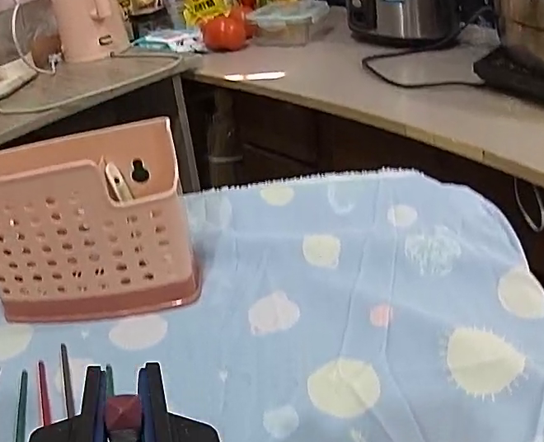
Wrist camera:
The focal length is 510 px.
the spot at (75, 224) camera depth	37.4cm
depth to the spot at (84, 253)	38.9cm
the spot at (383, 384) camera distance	34.0cm
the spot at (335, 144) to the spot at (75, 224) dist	59.7cm
